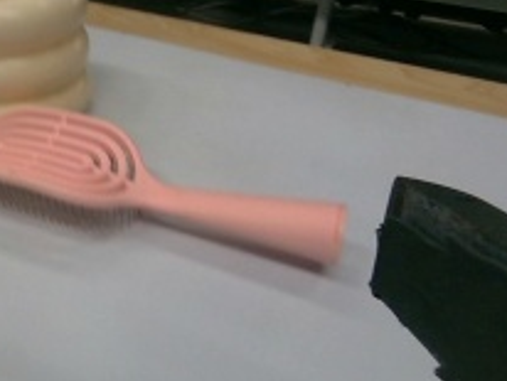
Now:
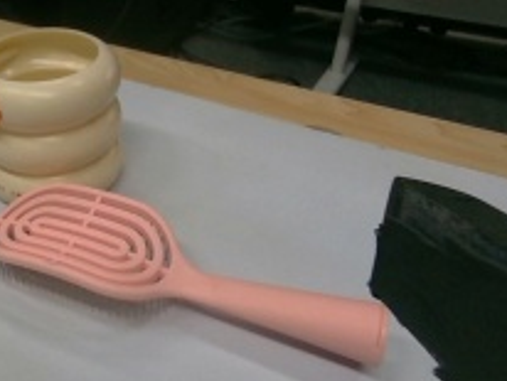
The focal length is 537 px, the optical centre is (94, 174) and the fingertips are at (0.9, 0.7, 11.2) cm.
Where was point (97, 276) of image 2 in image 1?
[60, 185]
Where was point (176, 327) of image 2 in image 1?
[141, 240]
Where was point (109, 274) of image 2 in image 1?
[73, 183]
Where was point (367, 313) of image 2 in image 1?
[326, 213]
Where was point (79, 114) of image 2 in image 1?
[45, 35]
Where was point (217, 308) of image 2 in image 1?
[180, 217]
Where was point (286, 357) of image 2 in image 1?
[248, 263]
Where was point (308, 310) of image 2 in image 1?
[268, 213]
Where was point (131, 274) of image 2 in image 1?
[95, 184]
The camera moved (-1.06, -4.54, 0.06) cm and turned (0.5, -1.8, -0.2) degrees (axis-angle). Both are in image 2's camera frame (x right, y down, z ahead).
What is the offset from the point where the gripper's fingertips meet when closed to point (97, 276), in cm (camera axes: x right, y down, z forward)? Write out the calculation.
Same point in image 1: (60, 185)
Lens distortion: small
Without the rotation = (60, 185) rotated by (-0.5, 1.8, 0.2) degrees = (77, 190)
Parallax in y = 190 − 276 = -86 px
Pixels from centre = 190 − 174 = 16 px
Depth = (focal length × move down − pixels from centre × move ahead) / parallax = (537 × (-4.54) − 16 × 0.06) / (-86) = (-2437.98 − 0.96) / (-86) = -2438.94 / (-86) = 28.4 cm
Right of the camera = (x − centre x) × depth / focal length = (97 − 94) × 28.4 / 537 = 0.2 cm
Down from the camera = (y − centre y) × depth / focal length = (276 − 174) × 28.4 / 537 = 5.4 cm
From the fingertips = (right, down, depth) − fingertips = (0.2, 5.4, 28.4) − (0.9, 0.7, 11.2) = (-0.7, 4.7, 17.2) cm
Between the fingers? no
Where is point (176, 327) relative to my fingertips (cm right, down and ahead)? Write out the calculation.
Same point in image 1: (141, 240)
Lens distortion: small
Without the rotation = (141, 240) rotated by (-0.5, 1.8, 0.2) degrees = (158, 245)
Parallax in y = 245 − 327 = -82 px
Pixels from centre = 245 − 174 = 71 px
Depth = (focal length × move down − pixels from centre × move ahead) / parallax = (537 × (-4.54) − 71 × 0.06) / (-82) = (-2437.98 − 4.26) / (-82) = -2442.24 / (-82) = 29.8 cm
Right of the camera = (x − centre x) × depth / focal length = (176 − 94) × 29.8 / 537 = 4.6 cm
Down from the camera = (y − centre y) × depth / focal length = (327 − 174) × 29.8 / 537 = 8.5 cm
From the fingertips = (right, down, depth) − fingertips = (4.6, 8.5, 29.8) − (0.9, 0.7, 11.2) = (3.7, 7.8, 18.6) cm
Between the fingers? no
